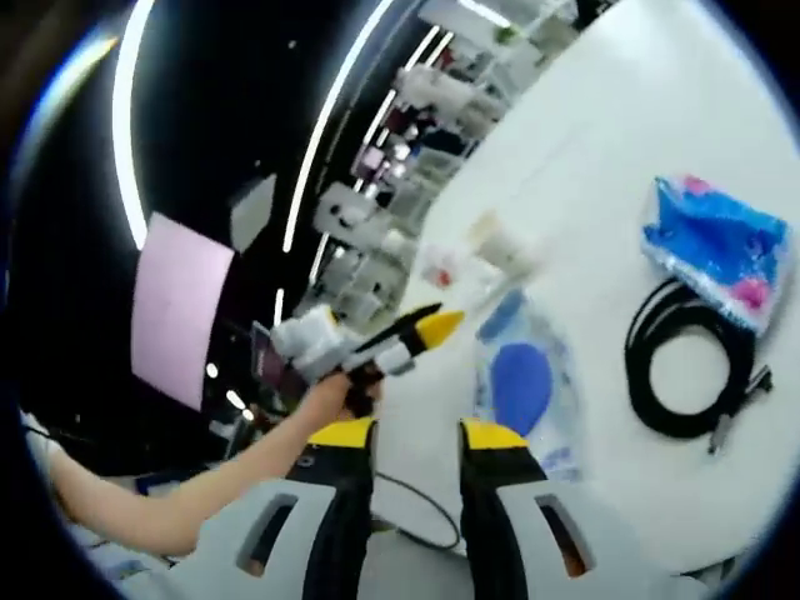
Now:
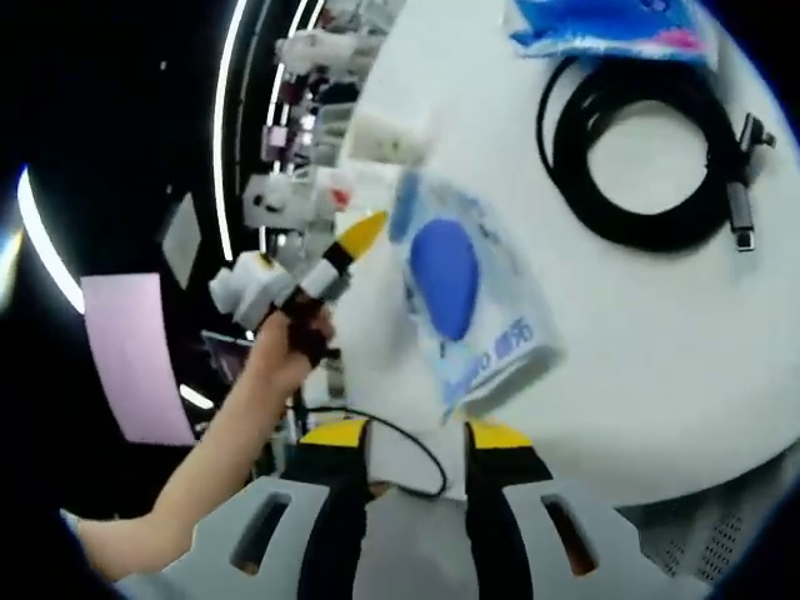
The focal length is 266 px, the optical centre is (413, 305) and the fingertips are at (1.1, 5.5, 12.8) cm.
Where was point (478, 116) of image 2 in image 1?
[587, 268]
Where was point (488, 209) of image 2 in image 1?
[570, 355]
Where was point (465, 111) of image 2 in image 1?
[578, 256]
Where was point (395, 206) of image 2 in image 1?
[494, 313]
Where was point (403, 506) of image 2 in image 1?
[414, 553]
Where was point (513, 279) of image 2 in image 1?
[572, 416]
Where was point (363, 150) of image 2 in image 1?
[484, 252]
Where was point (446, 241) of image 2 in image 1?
[530, 366]
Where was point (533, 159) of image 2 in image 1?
[619, 334]
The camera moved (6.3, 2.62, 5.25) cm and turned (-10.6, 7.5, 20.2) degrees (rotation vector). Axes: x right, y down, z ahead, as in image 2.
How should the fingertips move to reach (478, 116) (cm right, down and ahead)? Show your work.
In image 1: (587, 268)
Lens distortion: too large to triangulate
Depth: about 18.2 cm
Right of the camera: about 5.6 cm
Down from the camera: about -16.3 cm
From the fingertips = (right, down, depth) - fingertips = (5.6, -16.3, 18.2) - (1.1, 5.5, 12.8) = (4.5, -21.8, 5.4) cm
Between the fingers? no
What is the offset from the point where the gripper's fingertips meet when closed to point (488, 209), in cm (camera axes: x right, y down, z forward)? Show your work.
In image 1: (570, 355)
Lens distortion: too large to triangulate
Depth: about 17.7 cm
Right of the camera: about 5.4 cm
Down from the camera: about -6.9 cm
From the fingertips = (right, down, depth) - fingertips = (5.4, -6.9, 17.7) - (1.1, 5.5, 12.8) = (4.3, -12.4, 4.9) cm
Between the fingers? no
